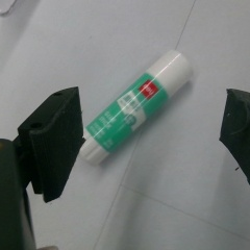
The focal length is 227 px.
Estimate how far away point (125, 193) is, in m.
0.16
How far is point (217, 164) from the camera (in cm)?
15.5
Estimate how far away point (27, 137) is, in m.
0.08
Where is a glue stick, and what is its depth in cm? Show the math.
Pixel: (133, 107)
Edges: (81, 156), (186, 58)
Size in the image = √((186 - 81)² + (156 - 58)²) = 144 px
Real size ≈ 9.6 cm
Distance = focal length × real size / size in the image = 227 × 9.6 / 144 = 15.1 cm
